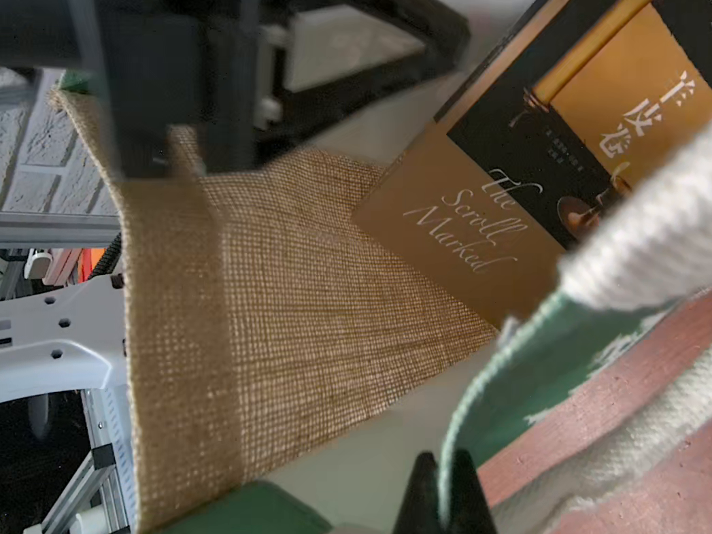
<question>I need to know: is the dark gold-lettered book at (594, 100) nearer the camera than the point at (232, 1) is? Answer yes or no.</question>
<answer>No</answer>
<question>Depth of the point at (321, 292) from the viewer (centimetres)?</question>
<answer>Approx. 22.0 cm</answer>
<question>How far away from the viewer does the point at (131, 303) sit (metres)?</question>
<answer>Approx. 0.170 m</answer>
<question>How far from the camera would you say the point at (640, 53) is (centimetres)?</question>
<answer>Approx. 16.4 cm</answer>
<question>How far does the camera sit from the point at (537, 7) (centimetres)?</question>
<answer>Approx. 16.7 cm</answer>
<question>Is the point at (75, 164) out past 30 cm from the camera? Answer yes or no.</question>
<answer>Yes</answer>
